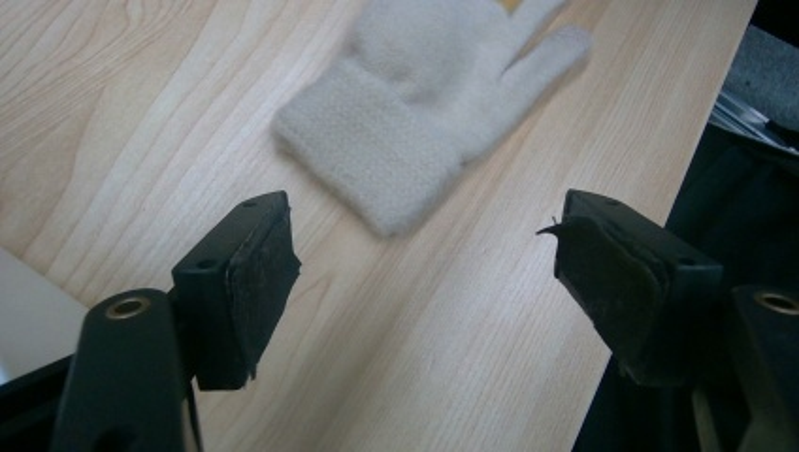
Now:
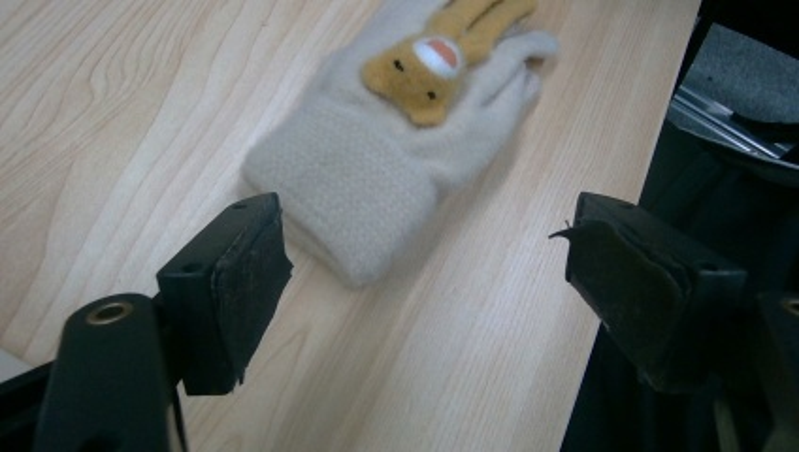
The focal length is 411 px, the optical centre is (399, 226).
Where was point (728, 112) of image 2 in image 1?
[763, 119]
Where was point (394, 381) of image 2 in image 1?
[418, 336]
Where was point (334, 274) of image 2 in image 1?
[363, 222]
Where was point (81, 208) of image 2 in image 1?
[111, 133]
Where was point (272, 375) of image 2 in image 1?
[293, 318]
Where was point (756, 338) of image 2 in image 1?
on the gripper
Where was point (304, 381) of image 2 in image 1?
[325, 327]
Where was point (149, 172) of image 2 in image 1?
[181, 103]
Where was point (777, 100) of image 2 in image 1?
out of view
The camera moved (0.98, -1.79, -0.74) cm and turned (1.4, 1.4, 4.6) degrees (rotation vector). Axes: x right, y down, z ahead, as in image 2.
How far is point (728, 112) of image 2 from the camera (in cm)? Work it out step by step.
Same point in image 1: (763, 119)
Lens distortion: small
With the camera's turn undone = (763, 119) rotated by (-1.4, -1.4, -4.6) degrees = (734, 104)
Parallax in y = 104 - 112 = -8 px, too small to triangulate
Depth by eye ≈ 109.4 cm
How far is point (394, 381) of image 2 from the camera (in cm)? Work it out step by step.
Same point in image 1: (418, 336)
Lens distortion: small
With the camera's turn undone = (418, 336) rotated by (-1.4, -1.4, -4.6) degrees = (417, 345)
Parallax in y = 345 - 381 = -36 px
Pixels from centre = 345 - 226 = 119 px
Depth = (focal length × move down - pixels from centre × move ahead) / parallax = (411 × (-1.79) - 119 × (-0.74)) / (-36) = (-735.69 - (-88.06)) / (-36) = -647.63 / (-36) = 18.0 cm
